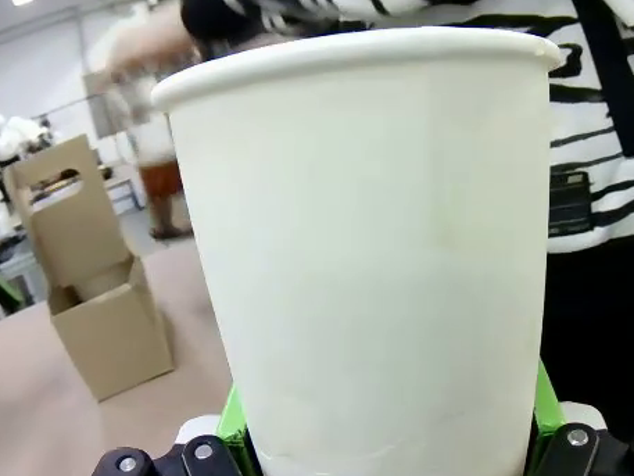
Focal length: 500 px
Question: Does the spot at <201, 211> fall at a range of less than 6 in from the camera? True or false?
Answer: True.

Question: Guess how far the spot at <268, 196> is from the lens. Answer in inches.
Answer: 2.9 in.

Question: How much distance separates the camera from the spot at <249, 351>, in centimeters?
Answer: 8.8 cm.

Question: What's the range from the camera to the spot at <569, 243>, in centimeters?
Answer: 24.6 cm.

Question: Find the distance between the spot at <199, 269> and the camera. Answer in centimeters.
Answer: 68.3 cm.

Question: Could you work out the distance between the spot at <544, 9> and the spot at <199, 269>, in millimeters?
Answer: 560 mm.

